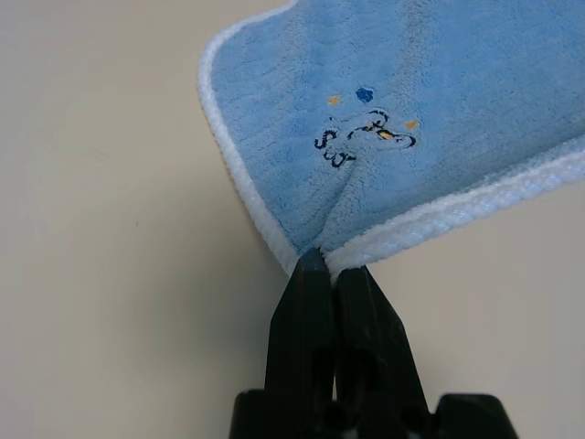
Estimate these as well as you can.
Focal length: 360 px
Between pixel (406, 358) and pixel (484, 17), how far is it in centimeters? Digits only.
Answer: 19.8
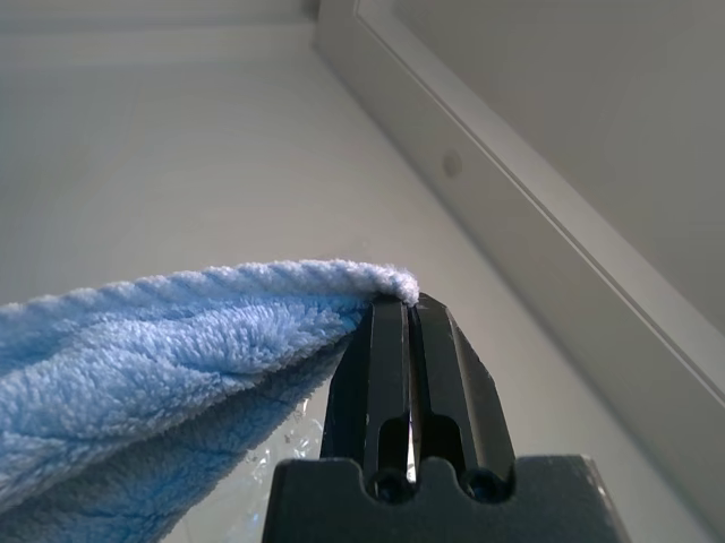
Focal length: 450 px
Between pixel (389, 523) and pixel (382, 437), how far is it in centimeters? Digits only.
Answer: 2.0
